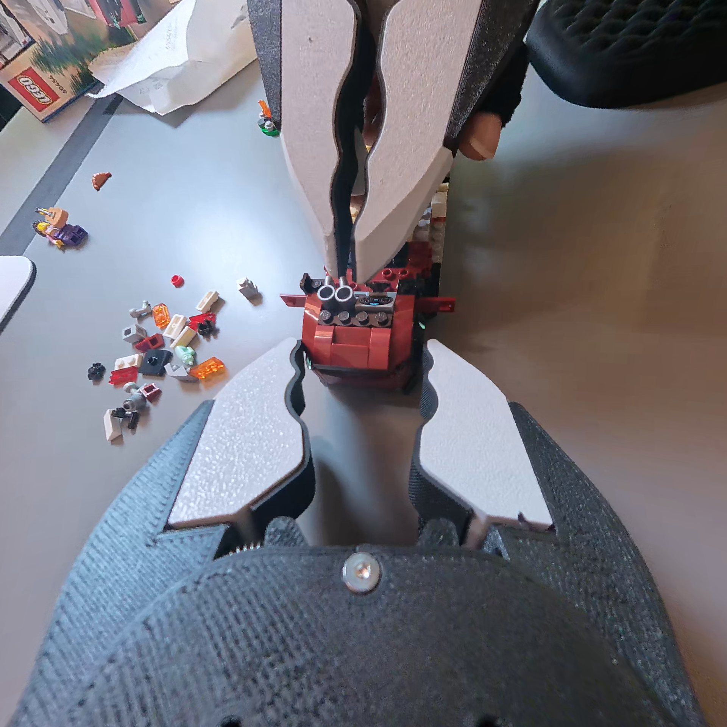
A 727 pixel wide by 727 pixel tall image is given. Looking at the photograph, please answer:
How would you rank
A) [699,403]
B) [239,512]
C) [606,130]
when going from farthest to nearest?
1. [606,130]
2. [699,403]
3. [239,512]

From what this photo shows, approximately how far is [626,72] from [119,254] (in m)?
0.362

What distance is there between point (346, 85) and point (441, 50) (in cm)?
3.1

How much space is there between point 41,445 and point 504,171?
0.331m

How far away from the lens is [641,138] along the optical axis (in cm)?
17.8

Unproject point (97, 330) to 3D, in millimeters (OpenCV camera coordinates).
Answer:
(-186, -23, 213)

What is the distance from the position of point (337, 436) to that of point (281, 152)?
23.6cm

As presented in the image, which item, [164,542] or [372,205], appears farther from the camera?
[372,205]

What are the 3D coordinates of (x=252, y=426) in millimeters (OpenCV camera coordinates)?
(-30, 17, 83)

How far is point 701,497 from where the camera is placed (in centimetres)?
11.2

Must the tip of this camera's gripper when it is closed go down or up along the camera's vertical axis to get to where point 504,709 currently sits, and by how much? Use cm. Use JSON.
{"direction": "down", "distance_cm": 5.1}

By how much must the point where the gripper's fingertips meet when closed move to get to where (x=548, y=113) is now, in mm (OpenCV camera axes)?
(123, -156, 57)

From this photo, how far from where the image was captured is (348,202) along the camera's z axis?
0.124 meters

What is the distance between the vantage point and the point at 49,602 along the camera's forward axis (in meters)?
0.147

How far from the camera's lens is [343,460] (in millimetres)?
145

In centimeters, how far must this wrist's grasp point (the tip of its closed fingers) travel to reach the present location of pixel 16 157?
50.2

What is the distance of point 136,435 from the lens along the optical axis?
0.174m

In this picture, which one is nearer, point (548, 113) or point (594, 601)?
point (594, 601)

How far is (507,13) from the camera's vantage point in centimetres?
8.2

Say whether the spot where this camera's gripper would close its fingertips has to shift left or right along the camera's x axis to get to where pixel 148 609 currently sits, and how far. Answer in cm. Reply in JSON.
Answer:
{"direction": "left", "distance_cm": 3.1}

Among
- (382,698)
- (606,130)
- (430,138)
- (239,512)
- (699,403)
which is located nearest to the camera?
(382,698)

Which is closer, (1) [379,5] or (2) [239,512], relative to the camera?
(2) [239,512]

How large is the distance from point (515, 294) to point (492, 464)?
115mm

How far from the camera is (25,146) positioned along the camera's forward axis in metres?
0.356

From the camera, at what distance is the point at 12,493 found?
0.176m

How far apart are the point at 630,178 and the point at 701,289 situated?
0.076 m

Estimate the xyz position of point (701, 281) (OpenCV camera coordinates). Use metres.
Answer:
(0.156, -0.038, 0.141)
